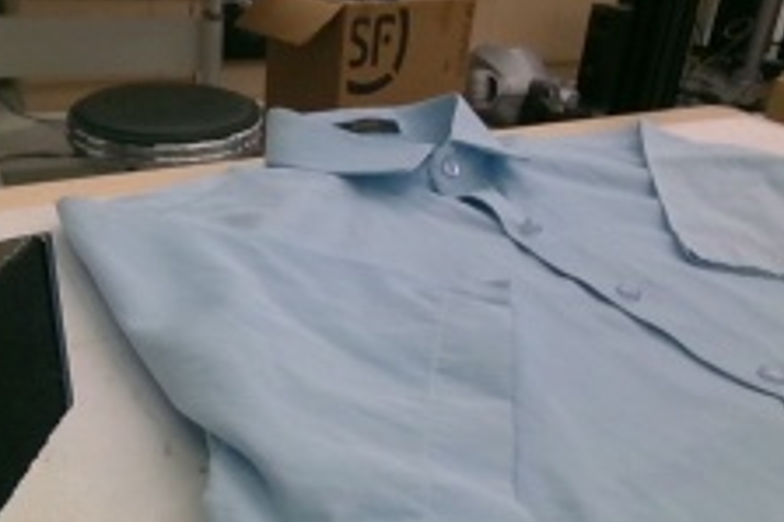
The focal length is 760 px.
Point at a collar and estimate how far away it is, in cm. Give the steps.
Pixel: (313, 141)
Endpoints: (266, 147), (486, 129)
Apparent size = sqrt((486 - 266)^2 + (147 - 129)^2) = 221 px
True size ≈ 13.8 cm
Depth = focal length * true size / apparent size = 760 * 13.8 / 221 = 47.5 cm
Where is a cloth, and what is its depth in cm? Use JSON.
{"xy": [453, 334], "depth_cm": 29.3}
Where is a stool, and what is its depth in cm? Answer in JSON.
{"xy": [155, 124], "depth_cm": 119.6}
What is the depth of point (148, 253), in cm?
31.2
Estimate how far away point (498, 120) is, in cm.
264.7
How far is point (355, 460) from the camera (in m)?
0.206
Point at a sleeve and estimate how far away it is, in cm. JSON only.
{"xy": [334, 362], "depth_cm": 27.0}
